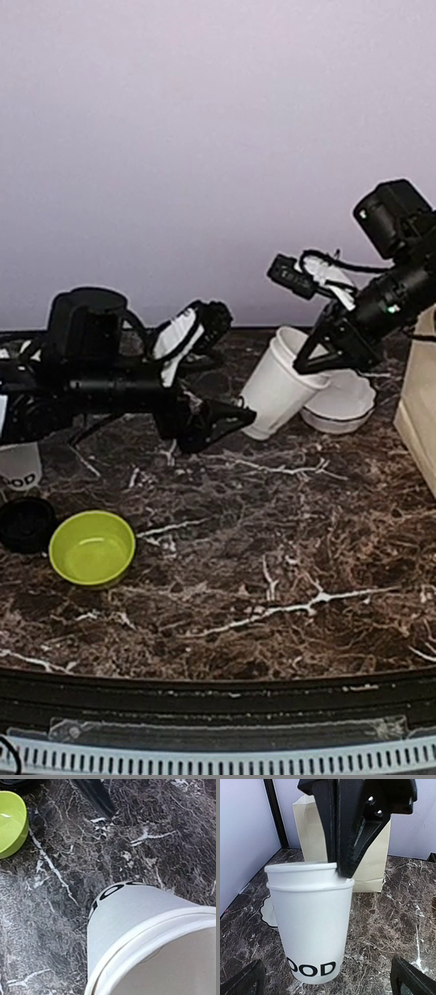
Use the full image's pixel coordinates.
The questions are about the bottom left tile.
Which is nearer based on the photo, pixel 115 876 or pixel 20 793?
pixel 115 876

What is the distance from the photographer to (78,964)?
34.2 centimetres

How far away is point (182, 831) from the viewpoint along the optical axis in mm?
377

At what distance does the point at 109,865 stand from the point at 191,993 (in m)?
0.254

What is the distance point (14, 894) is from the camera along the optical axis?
0.378 metres

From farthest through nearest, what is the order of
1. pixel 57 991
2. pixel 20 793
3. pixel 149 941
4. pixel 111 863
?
pixel 20 793 > pixel 111 863 > pixel 57 991 > pixel 149 941

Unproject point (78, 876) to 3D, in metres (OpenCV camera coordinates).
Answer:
(-0.042, -0.015, 0.375)

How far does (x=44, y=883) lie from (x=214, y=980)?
0.292 m

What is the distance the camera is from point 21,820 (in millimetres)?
388

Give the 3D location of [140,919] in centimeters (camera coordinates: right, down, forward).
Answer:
(1.2, 1.2, 9.9)

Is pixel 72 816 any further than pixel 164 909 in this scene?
Yes

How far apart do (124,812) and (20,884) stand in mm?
194

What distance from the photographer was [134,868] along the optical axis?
1.212 ft

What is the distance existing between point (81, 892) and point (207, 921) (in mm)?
291

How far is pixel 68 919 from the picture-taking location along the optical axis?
360 millimetres

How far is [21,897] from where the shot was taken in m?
0.375

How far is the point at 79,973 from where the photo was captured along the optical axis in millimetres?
339
